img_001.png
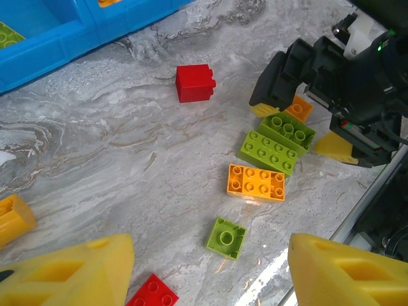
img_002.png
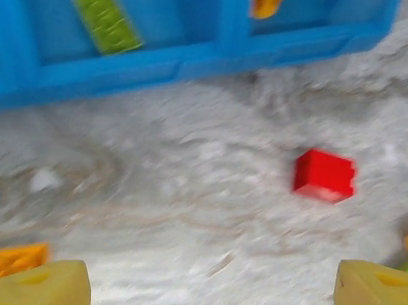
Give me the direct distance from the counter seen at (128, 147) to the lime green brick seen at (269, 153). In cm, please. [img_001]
15.9 centimeters
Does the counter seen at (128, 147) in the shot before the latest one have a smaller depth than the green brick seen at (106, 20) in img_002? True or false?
True
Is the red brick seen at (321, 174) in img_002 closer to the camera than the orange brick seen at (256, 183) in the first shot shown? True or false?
False
